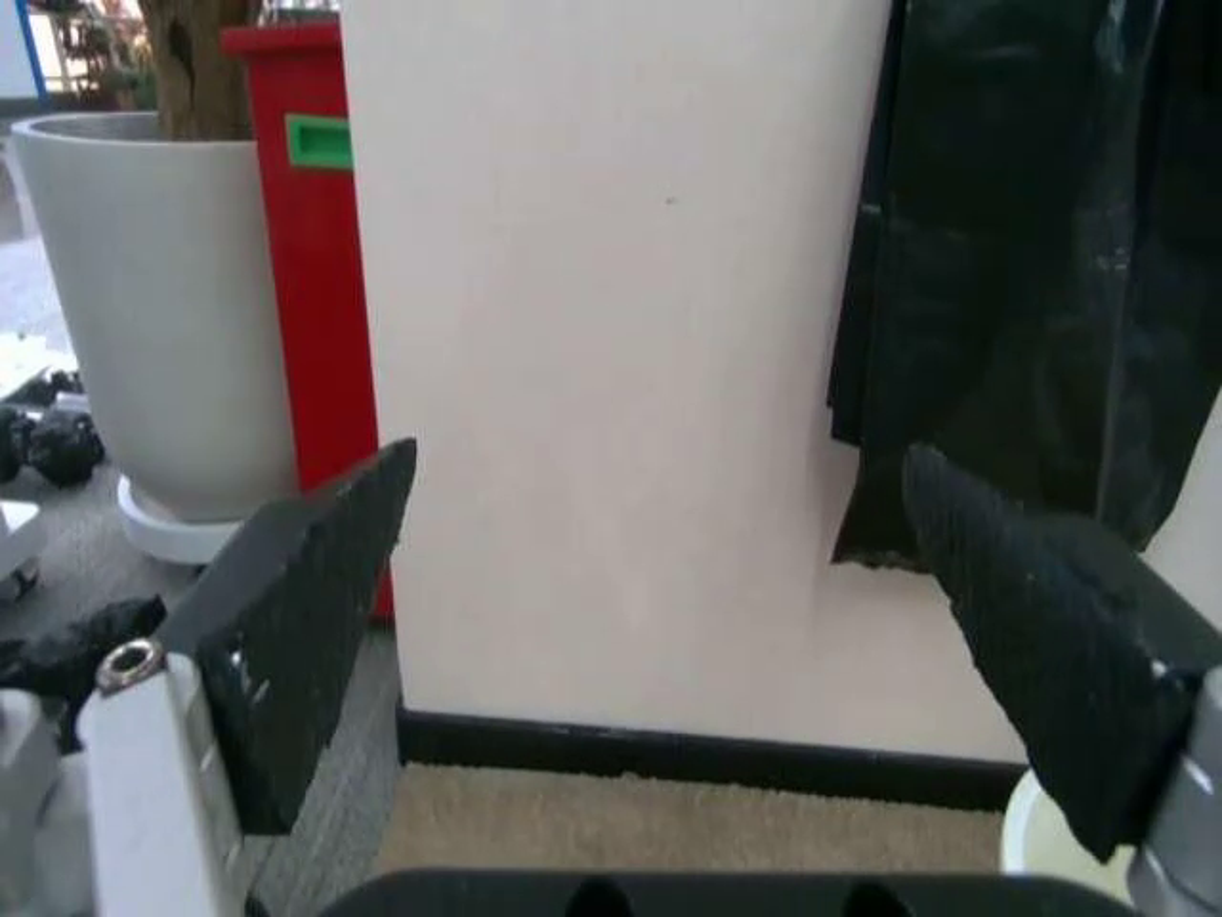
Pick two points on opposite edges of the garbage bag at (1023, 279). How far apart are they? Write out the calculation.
Physical size ≈ 26.5 cm
Edge pixels: (878, 260), (1202, 303)
Size in pixels = √((1202 - 878)² + (303 - 260)²) = 327 px
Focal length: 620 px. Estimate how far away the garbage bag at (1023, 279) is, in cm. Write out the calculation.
Distance from the camera = focal length × physical size / size in pixels = 620 × 26.5 / 327 = 50.2 cm
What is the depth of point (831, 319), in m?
0.547
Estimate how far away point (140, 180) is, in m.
0.720
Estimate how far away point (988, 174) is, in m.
0.451
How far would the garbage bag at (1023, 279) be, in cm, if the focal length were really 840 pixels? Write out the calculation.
Distance from the camera = focal length × physical size / size in pixels = 840 × 26.5 / 327 = 68.1 cm
